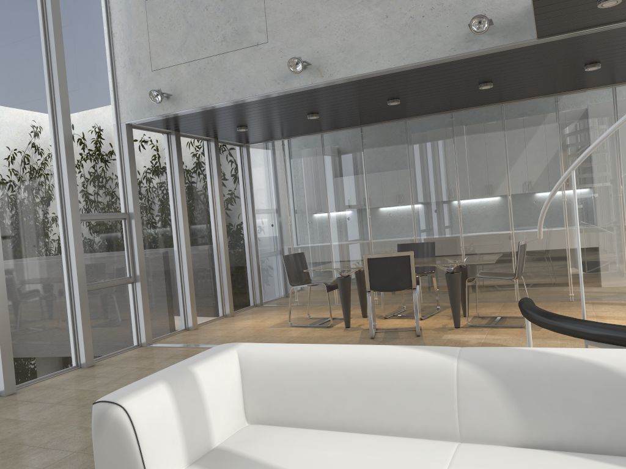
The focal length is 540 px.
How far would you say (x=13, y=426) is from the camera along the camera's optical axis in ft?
13.2

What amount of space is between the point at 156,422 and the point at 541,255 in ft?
20.6

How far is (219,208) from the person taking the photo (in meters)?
8.15

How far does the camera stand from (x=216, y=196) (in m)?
8.16

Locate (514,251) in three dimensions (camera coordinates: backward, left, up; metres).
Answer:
(-7.36, -2.73, -0.24)

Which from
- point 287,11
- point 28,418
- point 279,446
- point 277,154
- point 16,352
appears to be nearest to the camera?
point 279,446

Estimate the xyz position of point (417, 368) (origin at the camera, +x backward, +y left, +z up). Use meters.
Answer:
(-2.31, -0.44, -0.57)

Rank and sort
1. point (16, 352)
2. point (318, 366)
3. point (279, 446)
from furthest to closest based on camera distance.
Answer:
point (16, 352), point (318, 366), point (279, 446)

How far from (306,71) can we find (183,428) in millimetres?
4069

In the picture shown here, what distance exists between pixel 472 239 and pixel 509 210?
2.07 ft

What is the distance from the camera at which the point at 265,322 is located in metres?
7.49

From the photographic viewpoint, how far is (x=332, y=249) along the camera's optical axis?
27.8 ft

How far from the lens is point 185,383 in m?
2.35

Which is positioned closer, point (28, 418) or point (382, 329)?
point (28, 418)

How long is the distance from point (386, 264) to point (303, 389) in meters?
3.41

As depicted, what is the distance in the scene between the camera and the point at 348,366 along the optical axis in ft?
8.01

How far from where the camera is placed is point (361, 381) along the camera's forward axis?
2392mm

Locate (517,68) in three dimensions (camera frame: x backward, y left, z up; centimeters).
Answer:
(-551, -208, 169)

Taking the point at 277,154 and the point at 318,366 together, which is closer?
the point at 318,366

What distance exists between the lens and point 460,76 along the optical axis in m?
5.64

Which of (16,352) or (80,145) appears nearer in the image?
(16,352)

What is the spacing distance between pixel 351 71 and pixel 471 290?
12.4 feet

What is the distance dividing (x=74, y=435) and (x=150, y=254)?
337 cm
